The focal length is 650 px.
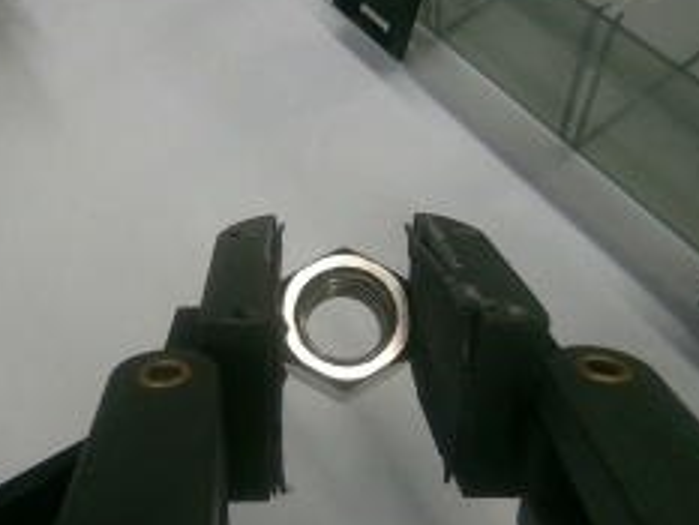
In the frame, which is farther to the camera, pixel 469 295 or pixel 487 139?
pixel 487 139

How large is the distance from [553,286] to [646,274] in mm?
20

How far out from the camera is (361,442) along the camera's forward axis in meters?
0.14

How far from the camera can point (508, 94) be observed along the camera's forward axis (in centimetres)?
16.9

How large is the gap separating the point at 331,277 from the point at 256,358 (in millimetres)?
23

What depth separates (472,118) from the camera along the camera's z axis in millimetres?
169

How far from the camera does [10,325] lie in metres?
0.16

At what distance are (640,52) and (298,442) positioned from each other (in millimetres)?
99

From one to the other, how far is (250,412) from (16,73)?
170 mm

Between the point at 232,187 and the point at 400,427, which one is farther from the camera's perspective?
the point at 232,187

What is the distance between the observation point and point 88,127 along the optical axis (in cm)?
18.4

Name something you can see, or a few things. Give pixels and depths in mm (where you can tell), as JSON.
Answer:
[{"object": "steel hex nut", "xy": [346, 367]}, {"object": "box", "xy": [640, 67], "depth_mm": 122}]

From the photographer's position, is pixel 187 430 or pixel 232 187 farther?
pixel 232 187

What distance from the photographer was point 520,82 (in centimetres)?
15.9

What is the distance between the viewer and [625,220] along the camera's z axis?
152 millimetres

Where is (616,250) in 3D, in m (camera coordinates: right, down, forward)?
(0.059, -0.002, 0.149)

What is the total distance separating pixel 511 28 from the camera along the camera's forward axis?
0.478ft

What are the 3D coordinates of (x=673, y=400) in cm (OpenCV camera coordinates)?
(3.4, 1.5, 7.1)
